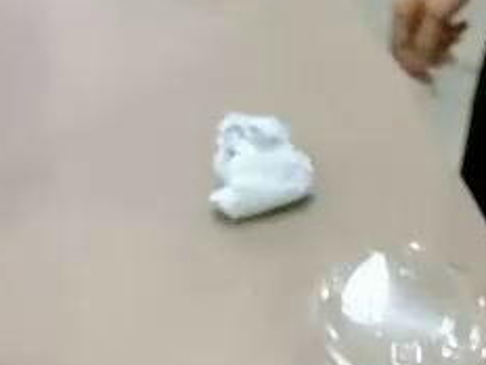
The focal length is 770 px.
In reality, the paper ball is 5cm wide.
